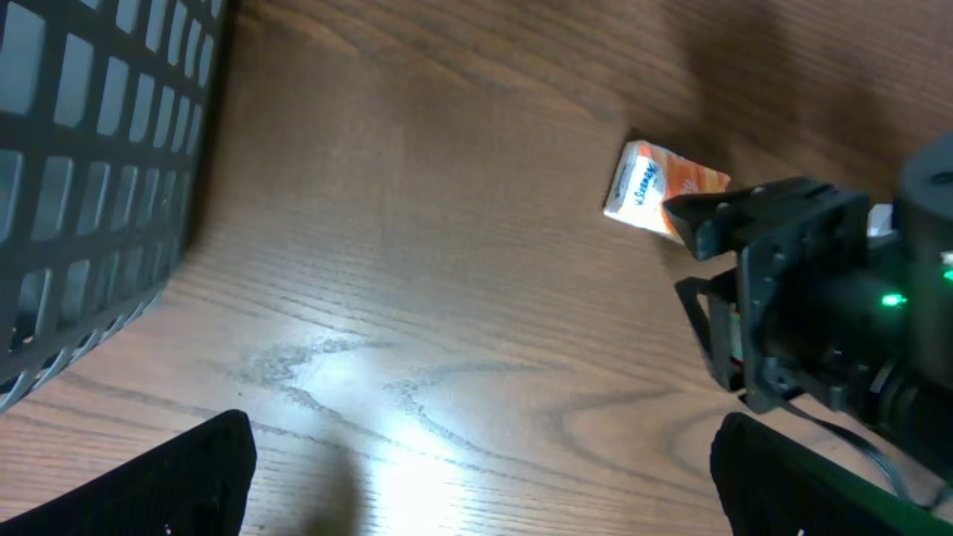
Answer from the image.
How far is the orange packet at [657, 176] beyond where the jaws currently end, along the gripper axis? 0.235 m
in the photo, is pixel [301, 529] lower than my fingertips yes
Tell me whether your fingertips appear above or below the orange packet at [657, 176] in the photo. below
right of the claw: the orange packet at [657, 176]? yes
